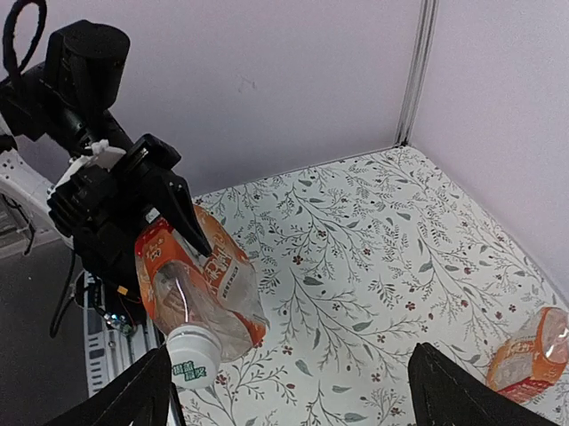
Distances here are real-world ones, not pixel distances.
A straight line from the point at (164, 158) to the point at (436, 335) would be 44.6 cm long.
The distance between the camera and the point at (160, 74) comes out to 48.8 cm.
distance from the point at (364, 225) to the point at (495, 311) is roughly 30.2 cm
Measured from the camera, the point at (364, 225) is 57.3 cm away.
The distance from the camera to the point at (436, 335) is 40.7 cm.
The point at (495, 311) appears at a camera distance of 42.5 cm.
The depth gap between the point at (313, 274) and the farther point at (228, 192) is 14.8 cm.
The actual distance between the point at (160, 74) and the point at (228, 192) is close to 28.5 cm.
